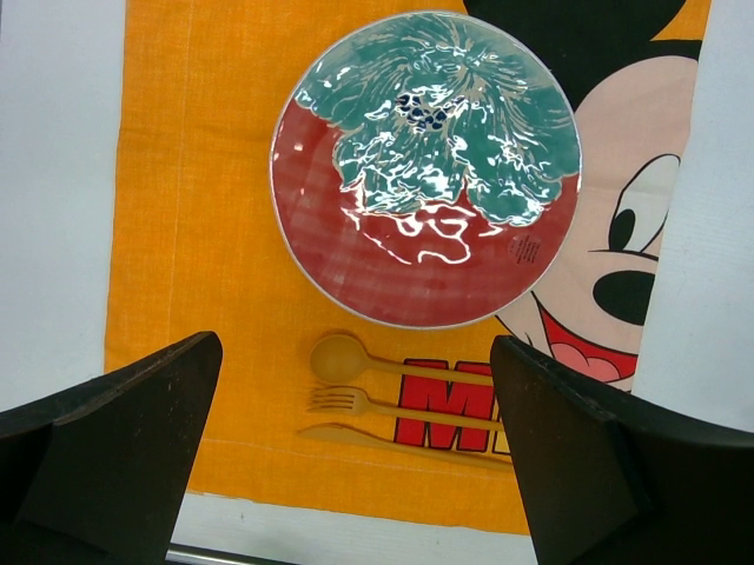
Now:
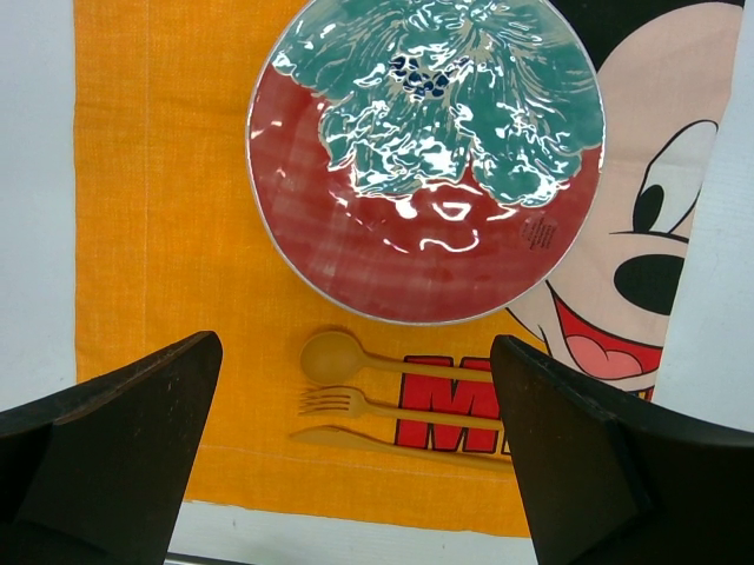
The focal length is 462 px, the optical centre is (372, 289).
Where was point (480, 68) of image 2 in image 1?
[473, 106]
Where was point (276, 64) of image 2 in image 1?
[298, 98]
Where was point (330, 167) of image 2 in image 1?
[342, 188]
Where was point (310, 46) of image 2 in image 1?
[328, 84]
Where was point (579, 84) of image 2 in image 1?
[558, 121]
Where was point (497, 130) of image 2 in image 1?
[489, 158]
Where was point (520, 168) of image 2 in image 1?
[508, 192]
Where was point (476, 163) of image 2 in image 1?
[470, 187]
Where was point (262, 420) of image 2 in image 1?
[272, 417]
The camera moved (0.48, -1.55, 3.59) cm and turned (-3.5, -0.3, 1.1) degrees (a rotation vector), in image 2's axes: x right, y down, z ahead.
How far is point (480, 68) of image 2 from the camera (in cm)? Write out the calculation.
In image 1: (473, 106)
Lens distortion: small
Without the rotation = (473, 106) rotated by (3.5, 0.3, -1.1) degrees = (474, 70)
Shift in x = 474 - 480 = -6 px, too small to triangulate
Depth ≈ 27.8 cm
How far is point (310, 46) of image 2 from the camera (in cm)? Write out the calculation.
In image 1: (328, 84)
Lens distortion: small
Without the rotation = (328, 84) rotated by (3.5, 0.3, -1.1) degrees = (325, 50)
Shift in x = 325 - 310 = 15 px
Pixels from centre = 325 - 372 = -47 px
Depth = (focal length * move right - pixels from centre * move ahead) / shift = (462 * 0.48 - (-47) * 3.59) / 15 = (221.76 - (-168.73)) / 15 = 390.49 / 15 = 26.0 cm
